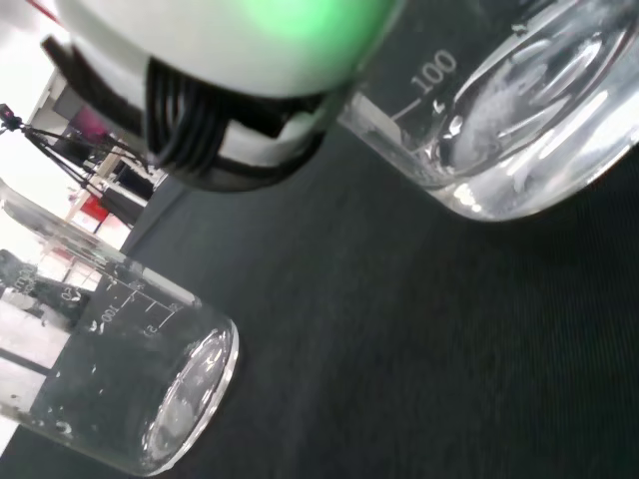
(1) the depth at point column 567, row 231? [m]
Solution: 0.114 m
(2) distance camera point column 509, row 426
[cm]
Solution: 9.9 cm
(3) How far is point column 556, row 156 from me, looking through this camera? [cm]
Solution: 11.4 cm
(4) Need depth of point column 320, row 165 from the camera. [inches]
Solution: 10.2 in
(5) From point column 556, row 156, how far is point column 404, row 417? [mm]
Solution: 58 mm
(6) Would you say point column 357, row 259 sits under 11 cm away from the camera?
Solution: no
